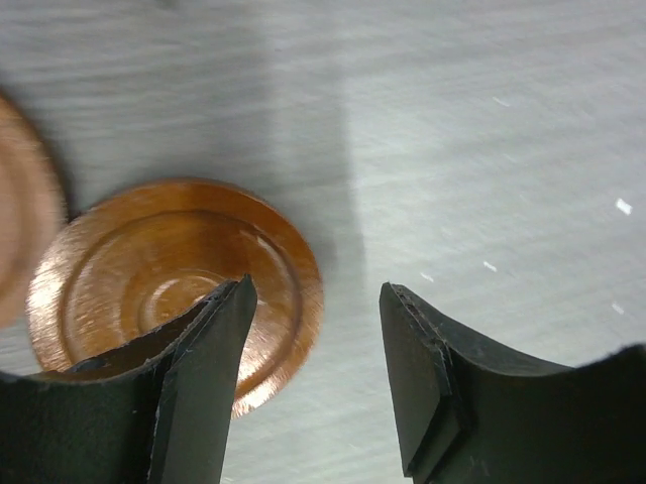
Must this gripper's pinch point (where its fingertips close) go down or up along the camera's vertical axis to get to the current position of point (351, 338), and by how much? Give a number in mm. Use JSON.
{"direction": "down", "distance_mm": 28}

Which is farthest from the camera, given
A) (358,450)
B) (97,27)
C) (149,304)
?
(358,450)

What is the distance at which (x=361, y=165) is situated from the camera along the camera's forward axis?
170 mm

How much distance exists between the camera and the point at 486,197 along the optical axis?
18.8cm

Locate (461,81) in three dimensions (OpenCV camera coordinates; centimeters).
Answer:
(5.9, -7.0, 16.9)

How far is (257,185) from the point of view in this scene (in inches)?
6.40

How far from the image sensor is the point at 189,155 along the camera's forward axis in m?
0.15

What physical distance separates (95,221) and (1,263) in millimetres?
33

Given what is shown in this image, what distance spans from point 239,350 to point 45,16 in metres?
0.13

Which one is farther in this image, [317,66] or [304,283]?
[304,283]

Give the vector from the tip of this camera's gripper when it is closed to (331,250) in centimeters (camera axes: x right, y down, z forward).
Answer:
(0.7, -1.5, 2.9)

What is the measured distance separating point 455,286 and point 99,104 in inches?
6.83

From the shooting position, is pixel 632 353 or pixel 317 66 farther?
pixel 317 66

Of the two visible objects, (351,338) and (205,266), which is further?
(351,338)

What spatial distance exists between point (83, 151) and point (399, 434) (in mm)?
147

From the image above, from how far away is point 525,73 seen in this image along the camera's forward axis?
17.4 cm

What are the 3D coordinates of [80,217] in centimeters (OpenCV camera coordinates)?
(-9.1, -1.0, 14.6)

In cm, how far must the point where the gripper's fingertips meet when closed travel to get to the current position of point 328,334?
4.8

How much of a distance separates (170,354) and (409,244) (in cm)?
13.0

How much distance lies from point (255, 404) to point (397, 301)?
4.16 inches

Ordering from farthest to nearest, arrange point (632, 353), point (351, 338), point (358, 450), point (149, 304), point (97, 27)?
point (358, 450) > point (351, 338) > point (149, 304) > point (97, 27) > point (632, 353)

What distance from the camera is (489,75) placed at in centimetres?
17.1

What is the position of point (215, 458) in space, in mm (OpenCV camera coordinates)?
(-29, 57, 105)

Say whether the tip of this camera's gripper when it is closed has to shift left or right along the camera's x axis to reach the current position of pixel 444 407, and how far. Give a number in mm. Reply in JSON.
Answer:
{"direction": "right", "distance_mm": 27}

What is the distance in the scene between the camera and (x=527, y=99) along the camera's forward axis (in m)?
0.18

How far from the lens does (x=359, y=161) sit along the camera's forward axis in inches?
6.66

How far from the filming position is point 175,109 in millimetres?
148
